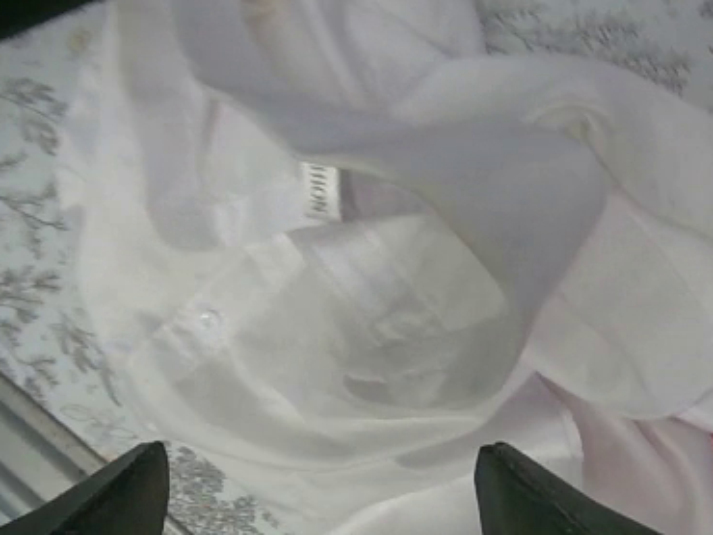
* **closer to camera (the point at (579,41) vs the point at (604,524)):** point at (604,524)
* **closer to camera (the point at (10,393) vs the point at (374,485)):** point at (374,485)
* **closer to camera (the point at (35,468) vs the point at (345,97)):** point at (345,97)
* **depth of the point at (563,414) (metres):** 0.313
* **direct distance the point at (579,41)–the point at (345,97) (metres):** 0.151
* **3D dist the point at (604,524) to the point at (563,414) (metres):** 0.229
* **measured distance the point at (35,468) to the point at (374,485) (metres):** 0.218
